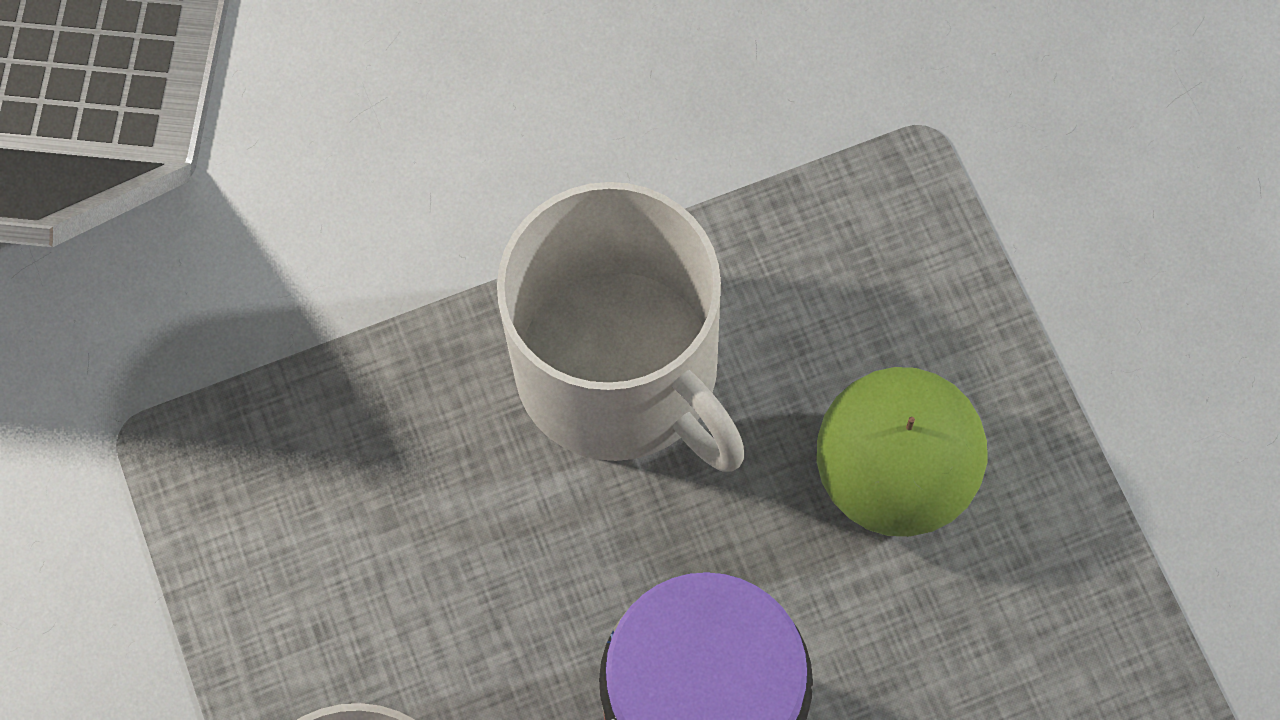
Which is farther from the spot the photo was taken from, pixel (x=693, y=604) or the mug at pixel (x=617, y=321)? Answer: The mug at pixel (x=617, y=321)
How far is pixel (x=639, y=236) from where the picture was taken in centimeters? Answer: 92.2 cm
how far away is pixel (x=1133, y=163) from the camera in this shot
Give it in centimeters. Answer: 98.4 cm
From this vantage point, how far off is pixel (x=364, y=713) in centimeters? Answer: 88.3 cm
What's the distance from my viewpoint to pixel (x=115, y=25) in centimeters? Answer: 100.4 cm
